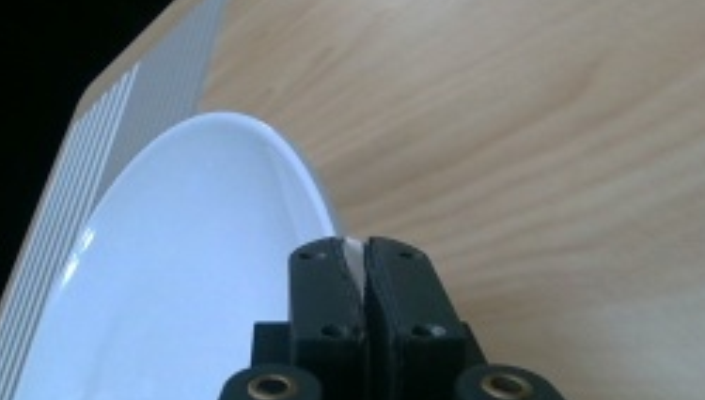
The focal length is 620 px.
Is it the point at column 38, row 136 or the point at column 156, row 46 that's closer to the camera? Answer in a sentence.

The closer one is the point at column 156, row 46.

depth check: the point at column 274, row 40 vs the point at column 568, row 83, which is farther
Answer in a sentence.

It would be the point at column 274, row 40.

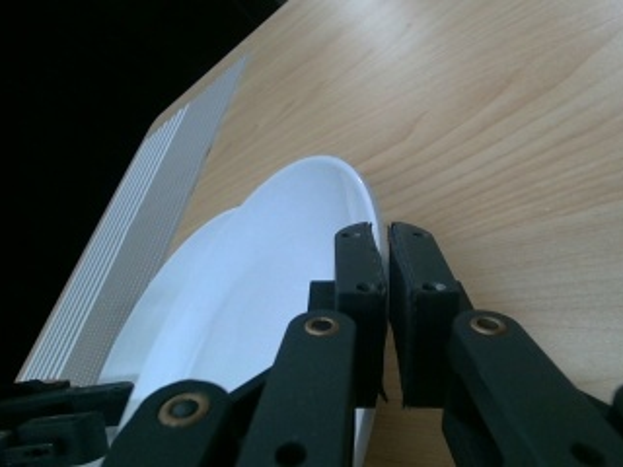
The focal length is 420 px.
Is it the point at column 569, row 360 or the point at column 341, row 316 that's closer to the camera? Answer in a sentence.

The closer one is the point at column 341, row 316.

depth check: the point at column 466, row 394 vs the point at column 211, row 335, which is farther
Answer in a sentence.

It would be the point at column 211, row 335.

